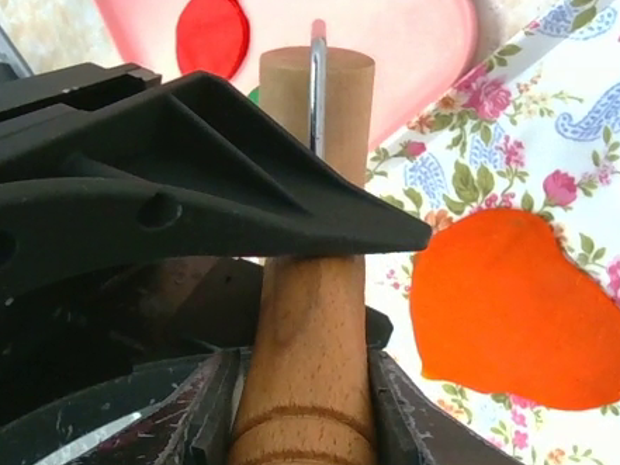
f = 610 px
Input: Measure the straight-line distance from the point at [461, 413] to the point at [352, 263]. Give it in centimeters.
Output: Looks like 19.1 centimeters.
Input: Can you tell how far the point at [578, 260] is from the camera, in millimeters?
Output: Depth: 269 millimeters.
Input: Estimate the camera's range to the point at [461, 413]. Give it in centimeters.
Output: That's 31.3 centimeters.
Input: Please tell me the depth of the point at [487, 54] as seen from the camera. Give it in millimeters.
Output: I'd say 292 millimeters.
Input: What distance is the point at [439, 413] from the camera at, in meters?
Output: Around 0.098 meters.
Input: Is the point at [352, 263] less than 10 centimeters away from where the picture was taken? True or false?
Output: false
